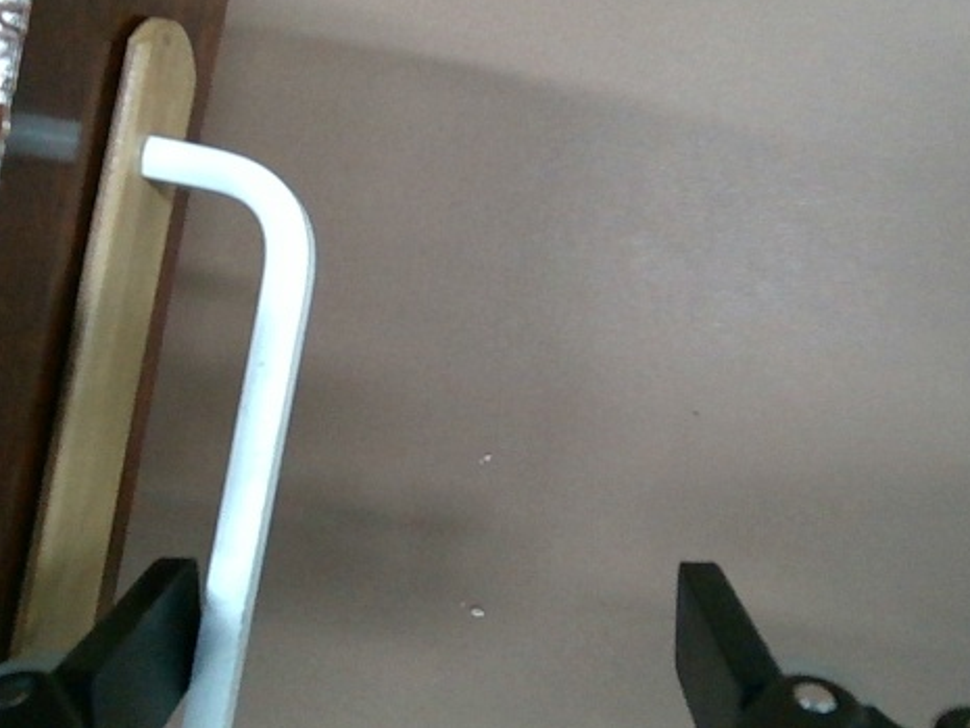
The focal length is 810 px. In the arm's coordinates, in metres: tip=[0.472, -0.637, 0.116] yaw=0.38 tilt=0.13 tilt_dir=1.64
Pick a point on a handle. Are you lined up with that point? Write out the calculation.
Handle: pixel (268, 393)
Going straight down, the gripper lands at: (449, 485)
Offset right in the picture ≈ -0.028 m
Offset up in the picture ≈ 0.046 m
Picture right, in the arm's axes = (cos(yaw), sin(yaw)) = (cos(0.38), sin(0.38)) = (0.929, 0.371)
Picture up, in the arm's axes = (-sin(yaw), cos(yaw)) = (-0.371, 0.929)
Move = offset right × picture right + offset up × picture up = -0.028 × (0.929, 0.371) + 0.046 × (-0.371, 0.929) = (-0.043, 0.032) m
Target = tip + move = (0.472, -0.637) + (-0.043, 0.032) = (0.429, -0.605) m
Length of the move = √((-0.043)² + 0.032²) = 0.054 m
Lined up (within 0.02 m)? 0.054 ≥ 0.02, so no
